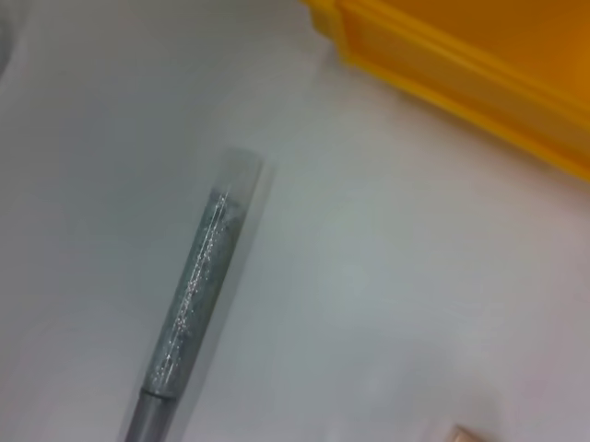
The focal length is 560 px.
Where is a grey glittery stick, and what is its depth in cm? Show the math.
Position in the image: (224, 214)
Edge pixels: (175, 292), (213, 306)
Apparent size = sqrt((213 - 175)^2 + (306 - 292)^2) = 40 px
Real size ≈ 1.6 cm
Distance = focal length * real size / apparent size = 560 * 1.6 / 40 = 22.4 cm
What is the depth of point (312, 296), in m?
0.21
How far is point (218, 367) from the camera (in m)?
0.21
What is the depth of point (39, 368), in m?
0.22
